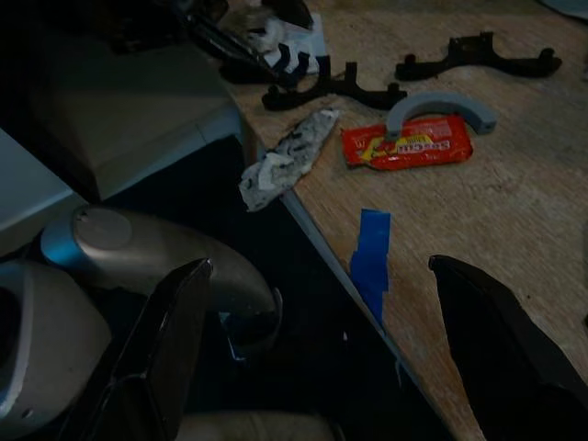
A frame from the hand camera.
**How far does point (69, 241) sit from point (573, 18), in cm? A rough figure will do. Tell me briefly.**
Straight-line distance, point (573, 18) to point (69, 241): 47 cm.

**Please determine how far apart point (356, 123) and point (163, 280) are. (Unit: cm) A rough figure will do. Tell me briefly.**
Straight-line distance, point (356, 123) to point (163, 280): 20 cm.

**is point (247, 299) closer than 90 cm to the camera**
yes

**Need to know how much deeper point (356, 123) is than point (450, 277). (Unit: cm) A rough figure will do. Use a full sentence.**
Taking point (450, 277) as the reference, point (356, 123) is farther away by 16 cm.

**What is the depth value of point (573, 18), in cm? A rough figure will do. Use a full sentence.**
The depth at point (573, 18) is 30 cm.

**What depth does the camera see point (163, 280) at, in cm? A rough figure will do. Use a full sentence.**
The camera is separated from point (163, 280) by 9 cm.

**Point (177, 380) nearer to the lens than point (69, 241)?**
yes

